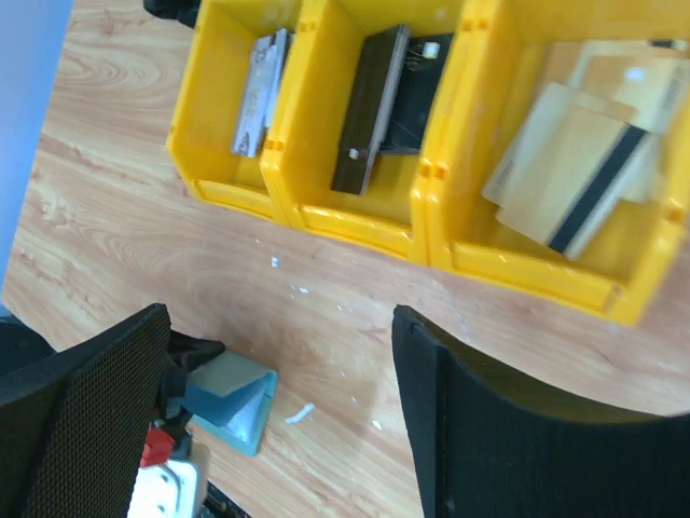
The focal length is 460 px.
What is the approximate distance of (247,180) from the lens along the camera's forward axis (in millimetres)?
438

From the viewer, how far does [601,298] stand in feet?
0.886

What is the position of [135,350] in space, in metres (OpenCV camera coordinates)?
(-0.054, 0.023, 0.114)

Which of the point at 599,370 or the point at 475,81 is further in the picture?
the point at 599,370

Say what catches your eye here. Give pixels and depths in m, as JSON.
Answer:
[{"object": "yellow bin", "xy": [535, 271], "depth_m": 0.284}]

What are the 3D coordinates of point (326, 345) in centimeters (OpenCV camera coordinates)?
(-1.7, 7.3, 39.0)

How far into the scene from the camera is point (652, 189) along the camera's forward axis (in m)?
0.280

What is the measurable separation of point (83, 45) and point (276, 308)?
19.17 inches

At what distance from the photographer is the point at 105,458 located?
96mm

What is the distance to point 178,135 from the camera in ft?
1.274

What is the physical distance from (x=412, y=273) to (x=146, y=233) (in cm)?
31.7

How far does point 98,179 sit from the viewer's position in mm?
560

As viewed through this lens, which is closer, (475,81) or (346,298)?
(475,81)

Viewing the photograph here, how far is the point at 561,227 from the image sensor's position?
299 mm

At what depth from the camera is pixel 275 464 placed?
1.327 ft

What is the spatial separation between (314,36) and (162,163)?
265mm

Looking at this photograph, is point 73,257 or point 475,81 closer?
point 475,81

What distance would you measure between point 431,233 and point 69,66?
605 millimetres
